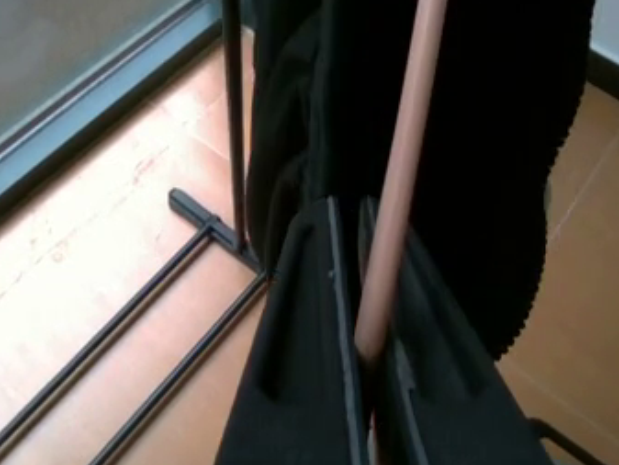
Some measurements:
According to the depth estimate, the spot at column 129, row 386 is 1.2 metres from the camera.
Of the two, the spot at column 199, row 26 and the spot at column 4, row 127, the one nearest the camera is the spot at column 4, row 127.
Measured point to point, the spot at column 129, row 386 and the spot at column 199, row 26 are 1.0 metres apart.
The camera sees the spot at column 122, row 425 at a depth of 1.1 metres.
